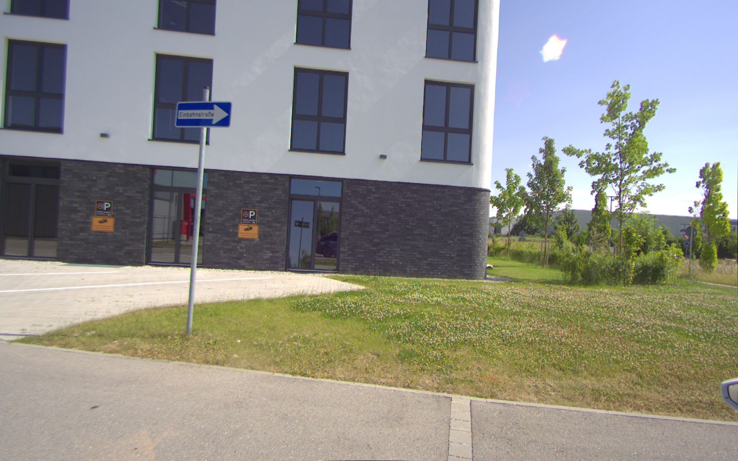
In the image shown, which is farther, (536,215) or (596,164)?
(536,215)

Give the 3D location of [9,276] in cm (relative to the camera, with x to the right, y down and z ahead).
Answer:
(-737, 84, 770)

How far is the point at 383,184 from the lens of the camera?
39.1 feet

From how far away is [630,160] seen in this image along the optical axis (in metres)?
12.5

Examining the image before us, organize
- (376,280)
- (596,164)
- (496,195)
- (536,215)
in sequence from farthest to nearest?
1. (496,195)
2. (536,215)
3. (596,164)
4. (376,280)

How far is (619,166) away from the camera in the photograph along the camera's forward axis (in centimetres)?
1343

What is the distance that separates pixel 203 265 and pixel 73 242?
12.3 ft

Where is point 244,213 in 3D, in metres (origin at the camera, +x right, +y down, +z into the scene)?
(-3.89, -0.58, 11.53)

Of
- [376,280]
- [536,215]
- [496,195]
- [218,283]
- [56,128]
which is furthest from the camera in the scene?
[496,195]

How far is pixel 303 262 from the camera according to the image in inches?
475

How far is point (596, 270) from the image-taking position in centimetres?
1204

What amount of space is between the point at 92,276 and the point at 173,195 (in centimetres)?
377

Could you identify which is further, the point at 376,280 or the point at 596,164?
the point at 596,164

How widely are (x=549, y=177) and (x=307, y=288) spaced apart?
16.1m

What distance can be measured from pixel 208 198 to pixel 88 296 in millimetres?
5560

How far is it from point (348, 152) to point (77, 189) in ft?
26.0

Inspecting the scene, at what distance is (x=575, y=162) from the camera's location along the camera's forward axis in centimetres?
1377

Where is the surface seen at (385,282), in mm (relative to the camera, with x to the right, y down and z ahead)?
(341, 1186, 9426)

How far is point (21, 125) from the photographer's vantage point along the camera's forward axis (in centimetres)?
1083

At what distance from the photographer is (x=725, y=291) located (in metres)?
10.1

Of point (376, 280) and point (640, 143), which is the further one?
point (640, 143)

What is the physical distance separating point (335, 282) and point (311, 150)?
14.8 ft

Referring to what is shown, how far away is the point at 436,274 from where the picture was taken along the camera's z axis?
12.1 metres
